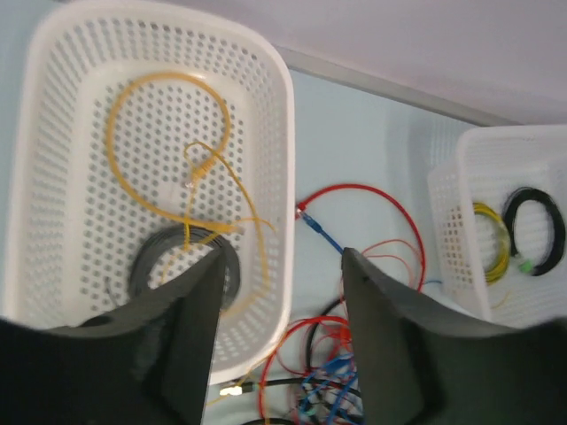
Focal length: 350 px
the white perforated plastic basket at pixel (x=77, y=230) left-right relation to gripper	Left
